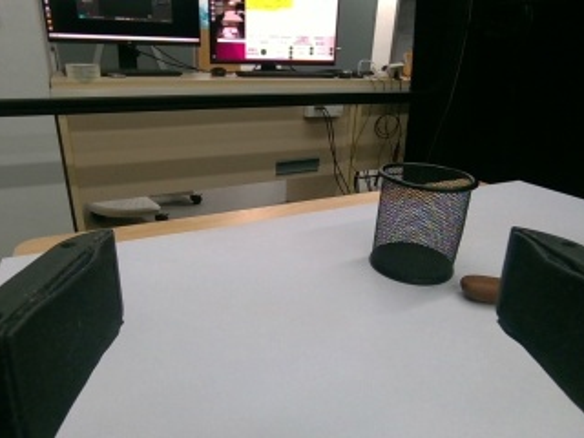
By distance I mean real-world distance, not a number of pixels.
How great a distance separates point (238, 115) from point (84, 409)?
139.5 centimetres

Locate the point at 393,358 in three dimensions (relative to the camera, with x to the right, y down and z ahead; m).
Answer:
(0.071, 0.098, 0.283)

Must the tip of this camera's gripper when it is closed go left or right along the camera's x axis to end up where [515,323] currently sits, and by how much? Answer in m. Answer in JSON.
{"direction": "right", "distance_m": 0.047}

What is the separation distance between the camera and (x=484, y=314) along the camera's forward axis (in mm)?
343

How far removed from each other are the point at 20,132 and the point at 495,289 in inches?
53.31

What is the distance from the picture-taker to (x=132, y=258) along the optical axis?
40.0 centimetres

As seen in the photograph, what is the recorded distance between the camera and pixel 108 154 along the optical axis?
4.446 ft

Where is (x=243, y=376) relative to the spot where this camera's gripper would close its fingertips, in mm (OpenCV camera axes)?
(-34, 97, 143)

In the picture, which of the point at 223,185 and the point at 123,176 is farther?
the point at 223,185

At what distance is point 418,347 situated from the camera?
297 millimetres

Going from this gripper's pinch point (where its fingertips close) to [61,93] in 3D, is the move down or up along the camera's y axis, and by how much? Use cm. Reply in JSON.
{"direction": "up", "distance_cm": 39.7}

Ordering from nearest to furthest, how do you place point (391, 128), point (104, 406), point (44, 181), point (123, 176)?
1. point (104, 406)
2. point (44, 181)
3. point (123, 176)
4. point (391, 128)

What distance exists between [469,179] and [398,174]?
0.067 metres

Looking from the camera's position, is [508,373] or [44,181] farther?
[44,181]

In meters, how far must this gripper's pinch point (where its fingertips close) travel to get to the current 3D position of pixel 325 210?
0.452

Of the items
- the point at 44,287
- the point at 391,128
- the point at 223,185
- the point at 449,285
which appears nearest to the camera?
the point at 44,287

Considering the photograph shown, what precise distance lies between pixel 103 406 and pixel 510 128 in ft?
5.647

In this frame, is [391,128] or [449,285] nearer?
[449,285]

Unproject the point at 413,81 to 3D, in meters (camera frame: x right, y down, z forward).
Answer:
(0.458, -0.524, 1.531)

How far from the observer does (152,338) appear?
28.5cm

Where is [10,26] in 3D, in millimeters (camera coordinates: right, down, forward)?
(-815, -558, 1076)

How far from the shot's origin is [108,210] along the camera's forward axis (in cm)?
188.4

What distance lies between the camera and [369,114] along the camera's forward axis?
1.796 meters

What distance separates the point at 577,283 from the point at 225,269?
1.108ft

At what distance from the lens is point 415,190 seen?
1.151 ft

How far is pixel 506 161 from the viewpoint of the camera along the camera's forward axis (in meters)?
1.613

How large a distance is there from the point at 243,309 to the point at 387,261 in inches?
5.93
